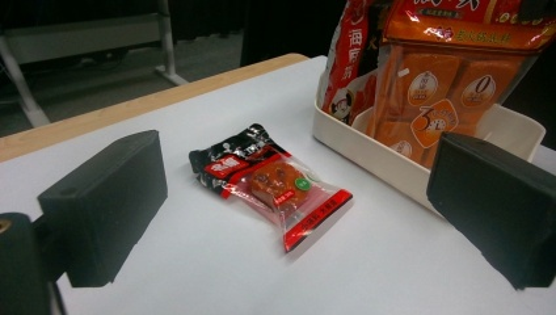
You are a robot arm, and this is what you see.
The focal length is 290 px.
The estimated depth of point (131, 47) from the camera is 206.4 cm.
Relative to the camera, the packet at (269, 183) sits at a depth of 29.1 cm.
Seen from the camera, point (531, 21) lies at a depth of 27.6 cm.
